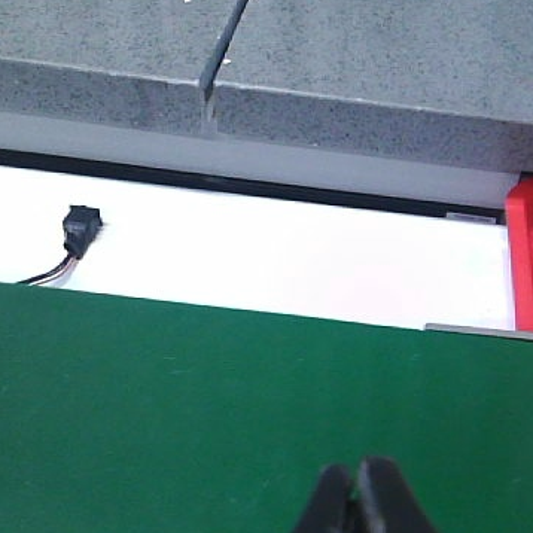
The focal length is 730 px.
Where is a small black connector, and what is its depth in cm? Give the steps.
Position in the image: (81, 224)
Edges: (67, 250), (92, 207)
Size in pixels = sqrt((92 - 67)**2 + (250 - 207)**2) = 50 px
Physical size ~ 3.6 cm
Distance from the camera = focal length * physical size / size in pixels = 730 * 3.6 / 50 = 52.6 cm
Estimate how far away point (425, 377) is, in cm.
36.7
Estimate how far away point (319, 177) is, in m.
0.55
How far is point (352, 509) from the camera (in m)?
0.10
